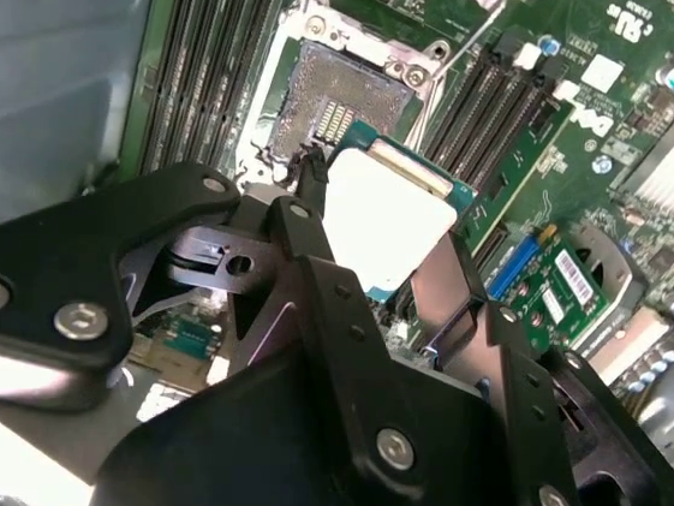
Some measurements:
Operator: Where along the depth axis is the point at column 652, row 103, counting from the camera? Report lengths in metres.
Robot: 0.201
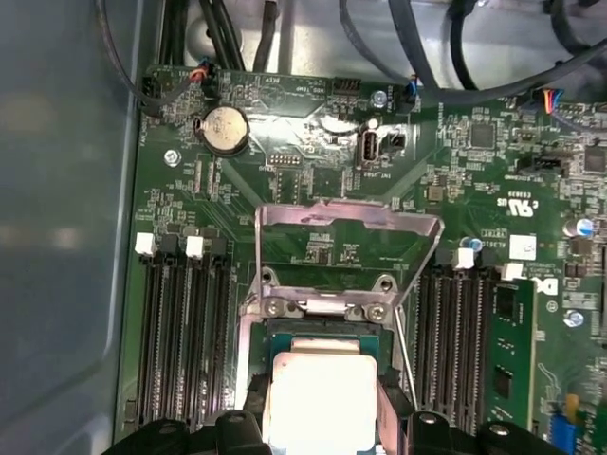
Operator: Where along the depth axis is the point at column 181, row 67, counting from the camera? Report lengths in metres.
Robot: 0.176
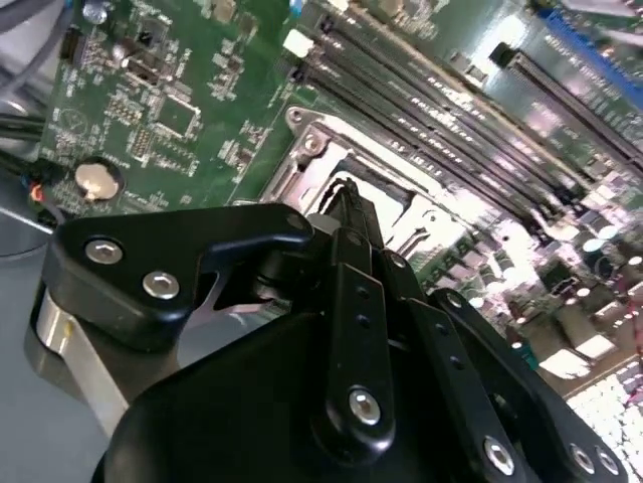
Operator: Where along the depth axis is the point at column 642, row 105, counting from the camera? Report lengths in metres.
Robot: 0.164
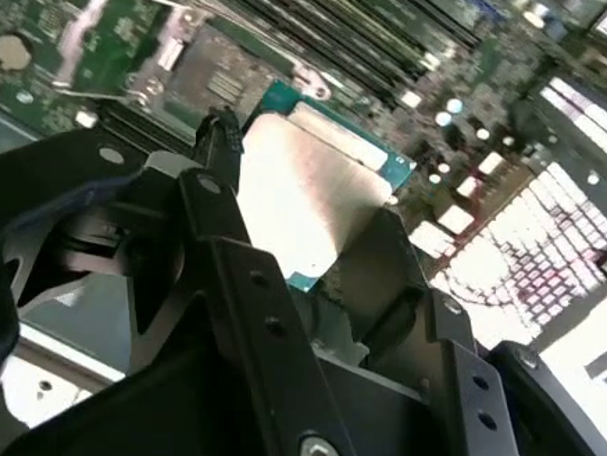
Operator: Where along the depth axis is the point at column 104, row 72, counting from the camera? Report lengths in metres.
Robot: 0.313
